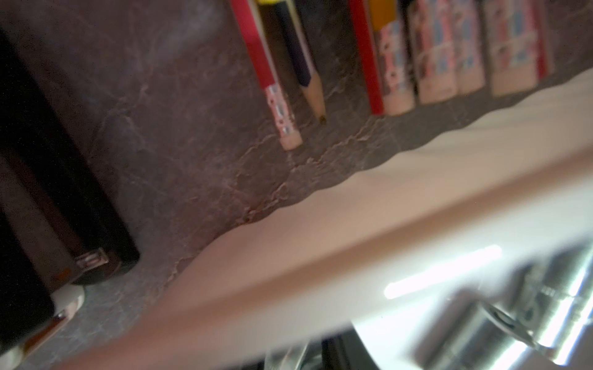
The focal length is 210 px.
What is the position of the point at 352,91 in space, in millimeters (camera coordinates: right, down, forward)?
(21, -32, 76)

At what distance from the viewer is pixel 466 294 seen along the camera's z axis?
9.4 cm

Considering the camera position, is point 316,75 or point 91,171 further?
point 91,171

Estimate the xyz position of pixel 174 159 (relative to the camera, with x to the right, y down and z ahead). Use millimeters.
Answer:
(-48, -9, 84)

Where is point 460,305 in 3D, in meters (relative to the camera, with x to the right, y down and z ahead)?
(0.076, 0.053, 0.095)

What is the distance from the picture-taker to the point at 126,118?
0.264 ft

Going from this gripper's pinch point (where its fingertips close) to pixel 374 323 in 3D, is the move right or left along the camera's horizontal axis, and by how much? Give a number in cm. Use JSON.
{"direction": "right", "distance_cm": 3.8}

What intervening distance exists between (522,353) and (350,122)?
11.3cm

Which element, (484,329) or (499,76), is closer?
(499,76)

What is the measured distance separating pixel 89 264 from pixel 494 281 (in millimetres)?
172

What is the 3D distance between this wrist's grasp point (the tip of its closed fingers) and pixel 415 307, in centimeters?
5.6

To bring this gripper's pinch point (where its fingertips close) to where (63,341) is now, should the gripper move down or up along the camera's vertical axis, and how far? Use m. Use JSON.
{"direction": "down", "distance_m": 0.027}

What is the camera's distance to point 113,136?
82 millimetres

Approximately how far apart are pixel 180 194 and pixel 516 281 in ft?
0.49

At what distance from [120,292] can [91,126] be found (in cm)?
7.3

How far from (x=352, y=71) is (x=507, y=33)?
4.0cm

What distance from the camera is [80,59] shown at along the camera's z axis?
0.08 metres

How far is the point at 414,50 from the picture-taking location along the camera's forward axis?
4.7 cm

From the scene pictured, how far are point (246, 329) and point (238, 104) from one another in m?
0.07

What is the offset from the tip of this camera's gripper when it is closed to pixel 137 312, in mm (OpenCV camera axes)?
(-78, 9, 8)

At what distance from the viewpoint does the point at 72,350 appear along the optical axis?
0.11 m

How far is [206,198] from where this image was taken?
8.8 cm

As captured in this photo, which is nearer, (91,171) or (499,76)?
(499,76)

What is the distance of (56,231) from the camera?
0.07m

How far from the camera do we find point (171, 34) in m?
0.07
